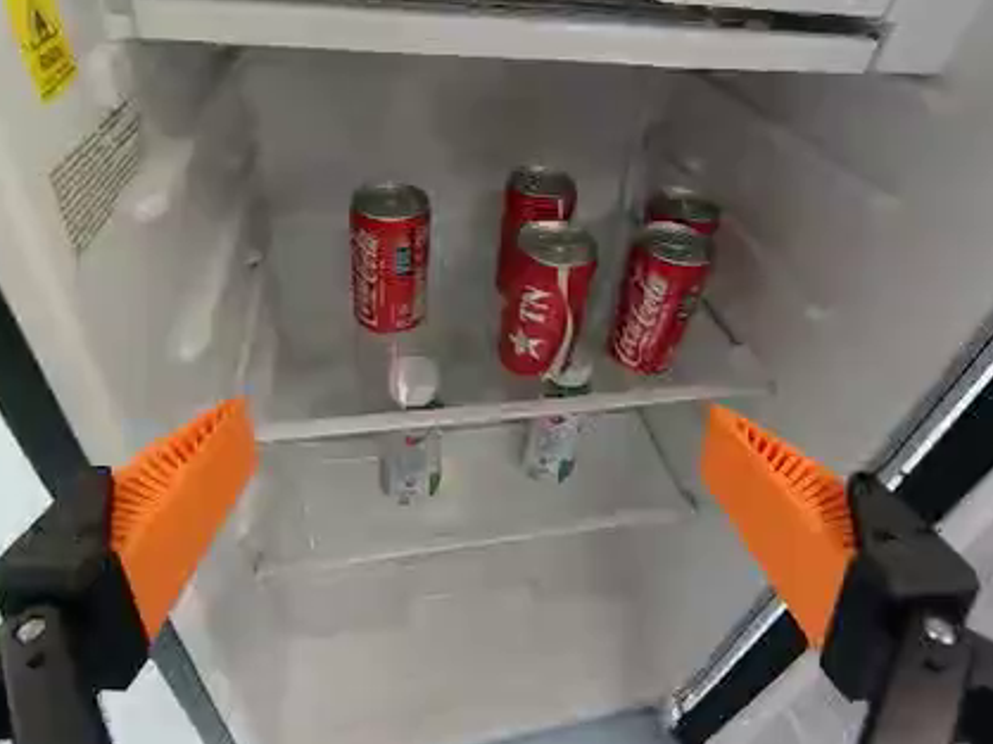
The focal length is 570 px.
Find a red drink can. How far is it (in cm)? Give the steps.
Position in the image: (671, 205)
Endpoints: (646, 200), (720, 217)
Apparent size = √((720 - 646)² + (217 - 200)²) = 76 px
True size ≈ 5.6 cm
Depth = focal length × true size / apparent size = 570 × 5.6 / 76 = 42.0 cm
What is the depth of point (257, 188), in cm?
48.7
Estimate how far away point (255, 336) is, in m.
0.445
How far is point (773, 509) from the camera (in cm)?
14.2
